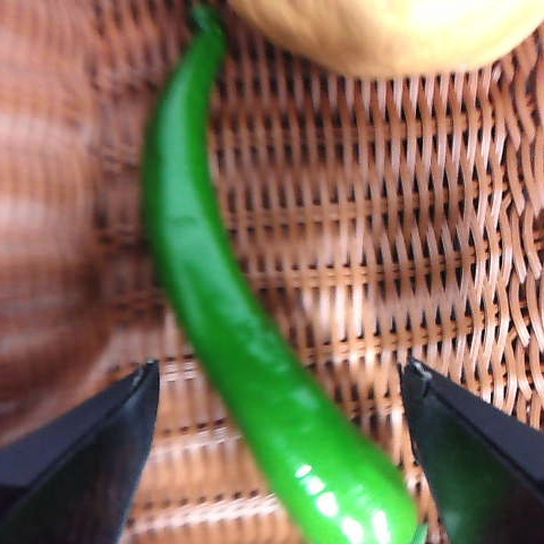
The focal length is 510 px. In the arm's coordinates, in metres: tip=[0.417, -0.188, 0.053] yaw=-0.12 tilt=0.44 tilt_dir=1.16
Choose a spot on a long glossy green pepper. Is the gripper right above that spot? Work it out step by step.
Long glossy green pepper: at (239, 339)
Where the gripper would land: (282, 376)
Gap right in the image ≈ -0.011 m
Gap up in the image ≈ 0.010 m
Image right, in the arm's axes = (cos(yaw), sin(yaw)) = (cos(-0.12), sin(-0.12)) = (0.993, -0.120)
Image up, in the arm's axes = (-sin(yaw), cos(yaw)) = (0.120, 0.993)
Move = gap right * image right + gap up * image up = -0.011 * (0.993, -0.120) + 0.010 * (0.120, 0.993) = (-0.010, 0.011) m
Goal = tip + move = (0.417, -0.188) + (-0.010, 0.011) = (0.407, -0.177) m
Length of the move = sqrt((-0.010)^2 + 0.011^2) = 0.015 m
Lined up (within 0.02 m)? 0.015 < 0.02, so yes
